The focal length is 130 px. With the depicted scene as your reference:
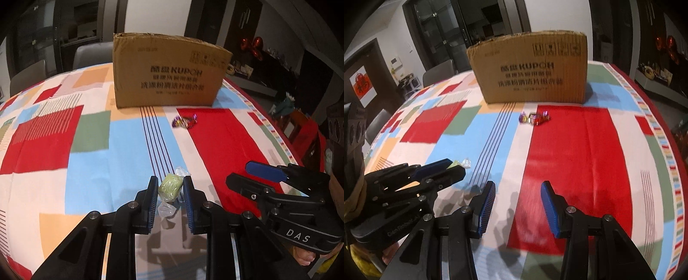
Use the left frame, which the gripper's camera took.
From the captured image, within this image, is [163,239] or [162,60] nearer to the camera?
[163,239]

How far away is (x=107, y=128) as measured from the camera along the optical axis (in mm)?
220

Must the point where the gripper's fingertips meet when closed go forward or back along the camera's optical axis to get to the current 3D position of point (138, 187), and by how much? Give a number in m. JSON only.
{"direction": "forward", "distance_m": 0.032}

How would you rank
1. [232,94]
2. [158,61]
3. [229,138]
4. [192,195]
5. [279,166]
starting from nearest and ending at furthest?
[192,195] < [279,166] < [158,61] < [229,138] < [232,94]

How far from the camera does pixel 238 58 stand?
1.929 m

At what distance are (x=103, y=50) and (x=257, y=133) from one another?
0.729m

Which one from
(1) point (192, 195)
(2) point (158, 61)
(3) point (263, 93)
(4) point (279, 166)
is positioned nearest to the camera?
(1) point (192, 195)

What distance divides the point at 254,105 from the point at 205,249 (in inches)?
18.37

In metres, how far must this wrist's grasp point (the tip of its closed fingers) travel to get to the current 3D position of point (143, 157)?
0.077

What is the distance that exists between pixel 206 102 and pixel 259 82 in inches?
117.42

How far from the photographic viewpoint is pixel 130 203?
7.9 centimetres

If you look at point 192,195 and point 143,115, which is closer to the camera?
point 192,195

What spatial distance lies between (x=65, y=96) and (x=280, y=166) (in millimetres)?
496

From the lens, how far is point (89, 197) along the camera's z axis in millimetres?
140

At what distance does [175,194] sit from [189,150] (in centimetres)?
11.2

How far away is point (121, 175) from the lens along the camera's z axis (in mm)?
169

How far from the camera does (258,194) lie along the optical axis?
89 millimetres

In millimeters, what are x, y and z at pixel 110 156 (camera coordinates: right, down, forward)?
(-91, 15, 185)

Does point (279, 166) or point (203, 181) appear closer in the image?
point (279, 166)

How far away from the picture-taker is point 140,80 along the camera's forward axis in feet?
0.712

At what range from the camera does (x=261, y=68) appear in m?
2.032

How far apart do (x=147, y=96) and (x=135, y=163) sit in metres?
0.141

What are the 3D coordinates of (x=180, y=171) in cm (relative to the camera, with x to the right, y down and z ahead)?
(1.1, 2.5, 13.2)

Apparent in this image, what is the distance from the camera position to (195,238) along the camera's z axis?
13.0cm

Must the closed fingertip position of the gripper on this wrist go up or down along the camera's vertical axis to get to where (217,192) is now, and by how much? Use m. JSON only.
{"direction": "down", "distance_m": 0.032}

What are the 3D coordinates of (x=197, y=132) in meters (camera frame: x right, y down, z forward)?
(0.052, -0.026, 0.247)

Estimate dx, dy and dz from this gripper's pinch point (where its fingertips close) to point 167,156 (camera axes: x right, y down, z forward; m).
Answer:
(-0.004, -0.020, 0.071)
